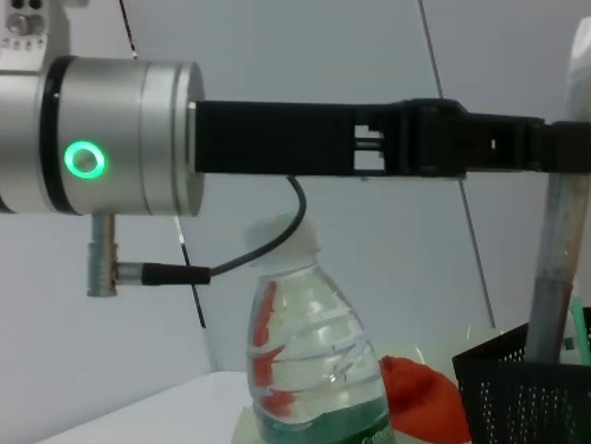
How much is the distance from the spot at pixel (x=113, y=422) to the spot at pixel (x=338, y=198)? (Unit: centimetres) Format: JSON
Answer: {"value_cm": 31.4}
How much is the distance from the spot at pixel (x=136, y=36) to the spot at pixel (x=511, y=258)? (Unit: centimetres) Format: JSON
Answer: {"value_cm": 49.5}
How much is the distance from the spot at pixel (x=522, y=85) to the spot at pixel (x=463, y=341)? (Unit: centimetres) Format: JSON
Answer: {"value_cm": 18.2}
Which of the two, the spot at pixel (x=113, y=422) or the spot at pixel (x=522, y=85), is further from the camera? Format: JSON
Answer: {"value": "spot at pixel (x=113, y=422)"}
How far does the spot at pixel (x=136, y=36) lie from the point of view of this shot? (Unit: centimetres) Format: JSON
Answer: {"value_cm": 90.8}
What's the camera's distance to the spot at pixel (x=438, y=39)? (Unit: centimetres) Format: JSON
Answer: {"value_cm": 61.3}
Give me the range from the camera to the spot at pixel (x=338, y=198). (Unit: centimetres) Format: JSON
Answer: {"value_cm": 73.4}
